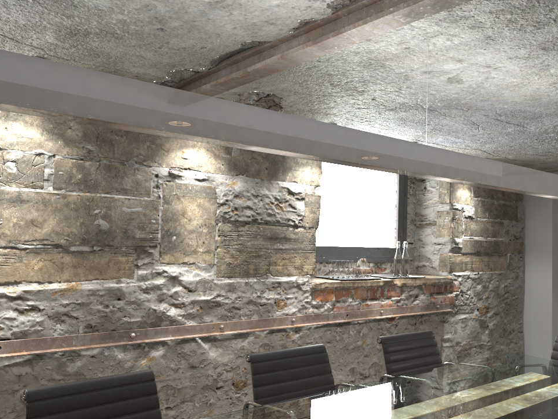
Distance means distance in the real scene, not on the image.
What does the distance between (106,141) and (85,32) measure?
2.61ft

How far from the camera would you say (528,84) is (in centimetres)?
249

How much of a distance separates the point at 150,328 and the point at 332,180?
2064 mm

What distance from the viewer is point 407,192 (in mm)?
4869

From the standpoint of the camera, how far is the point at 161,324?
2902 millimetres

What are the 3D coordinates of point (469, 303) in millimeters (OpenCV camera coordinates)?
(1763, 869, 4804)

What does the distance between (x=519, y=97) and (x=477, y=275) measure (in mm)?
2592

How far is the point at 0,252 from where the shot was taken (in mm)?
2413

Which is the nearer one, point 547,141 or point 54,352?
point 54,352

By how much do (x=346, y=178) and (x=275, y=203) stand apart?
118 centimetres

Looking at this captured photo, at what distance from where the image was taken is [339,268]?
3.91m

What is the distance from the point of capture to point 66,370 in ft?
8.49

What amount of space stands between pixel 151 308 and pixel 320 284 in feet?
4.16

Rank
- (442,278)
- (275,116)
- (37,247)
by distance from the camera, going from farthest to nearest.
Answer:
(442,278)
(37,247)
(275,116)

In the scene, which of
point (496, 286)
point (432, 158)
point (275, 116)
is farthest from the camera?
point (496, 286)

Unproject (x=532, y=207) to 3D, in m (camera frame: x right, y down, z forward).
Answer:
(2.67, -0.02, 5.46)

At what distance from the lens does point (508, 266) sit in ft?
17.4

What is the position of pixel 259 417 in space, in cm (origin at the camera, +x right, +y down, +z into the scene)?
(-7, 77, 191)

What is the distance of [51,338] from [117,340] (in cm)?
33

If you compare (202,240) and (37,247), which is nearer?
(37,247)

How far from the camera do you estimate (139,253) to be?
112 inches

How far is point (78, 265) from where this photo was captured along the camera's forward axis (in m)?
2.64

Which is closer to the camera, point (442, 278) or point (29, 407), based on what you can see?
point (29, 407)
